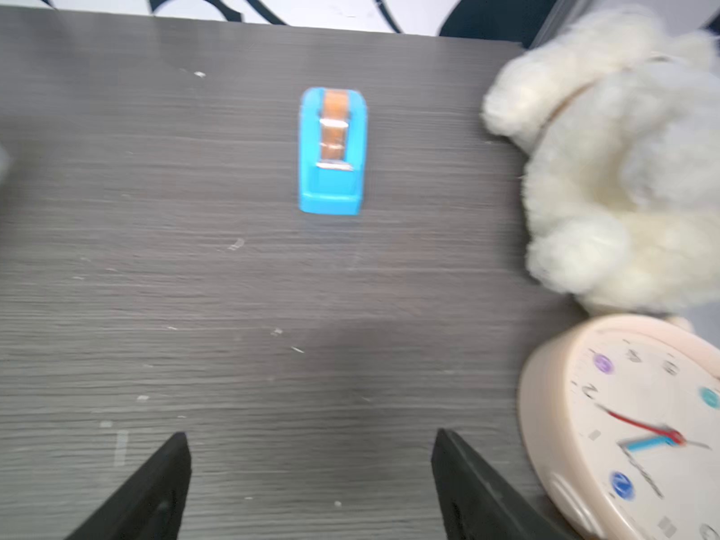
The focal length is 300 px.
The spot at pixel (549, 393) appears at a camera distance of 0.187 m.
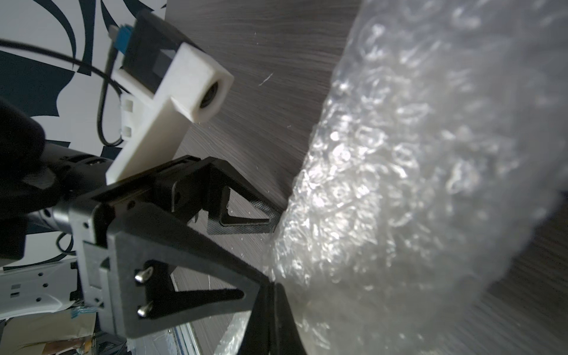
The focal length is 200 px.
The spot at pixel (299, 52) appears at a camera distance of 0.171 m.
